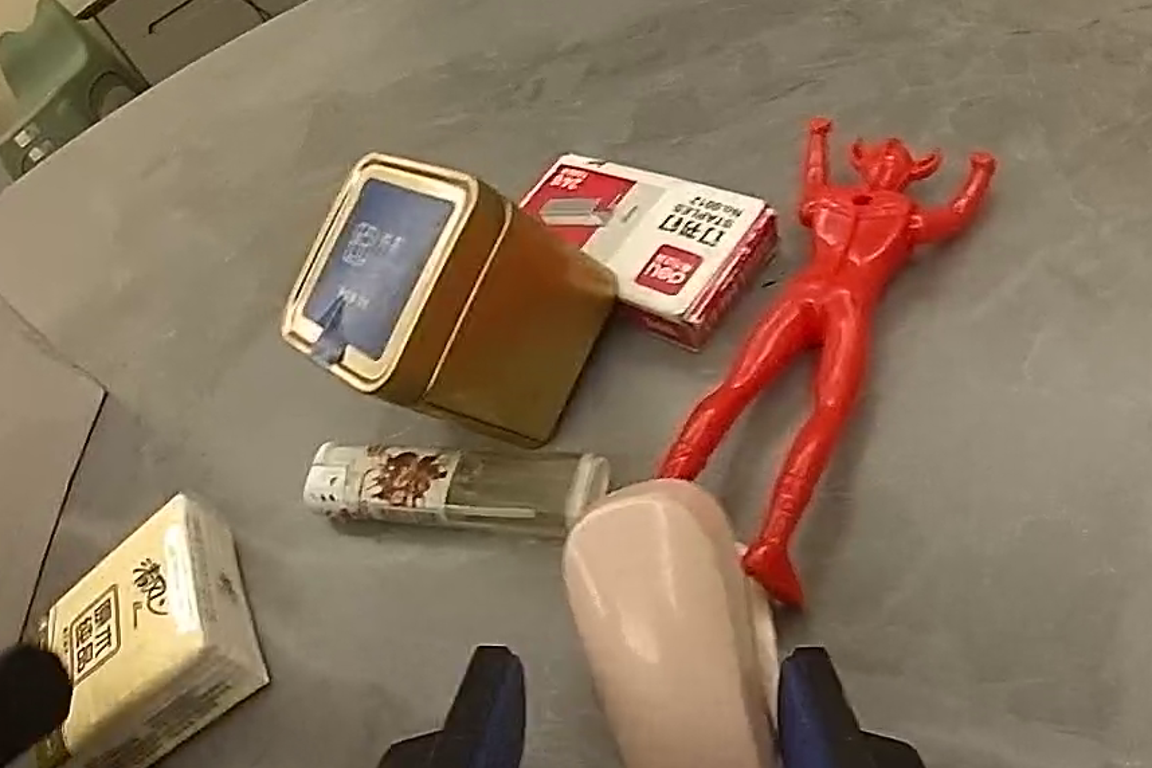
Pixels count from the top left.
Q: Check whether the gold tin measures more than 27 millimetres from side to side.
A. Yes B. No
A: A
Q: Hey, which is nearer the camera, the lighter or the pink stapler?
A. the pink stapler B. the lighter
A: A
Q: How far does the lighter at (455, 486) sit from the pink stapler at (684, 688)?
A. 87 millimetres B. 18 millimetres C. 31 millimetres D. 52 millimetres
A: A
